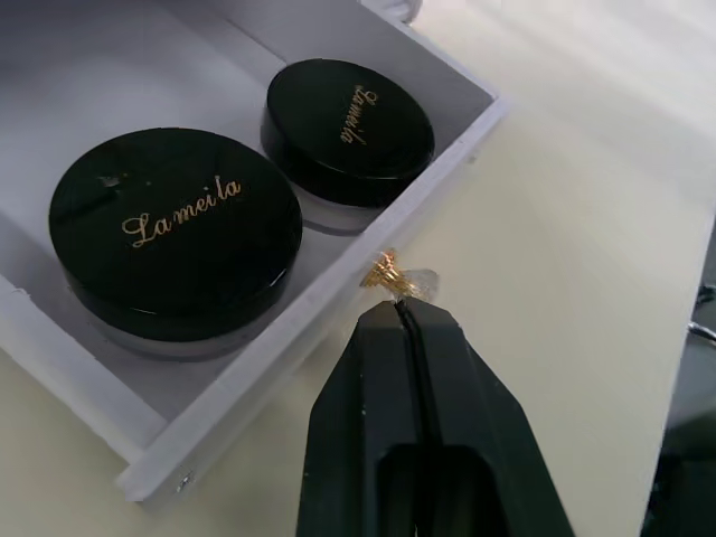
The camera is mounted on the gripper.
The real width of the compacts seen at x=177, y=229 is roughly 0.053 m.
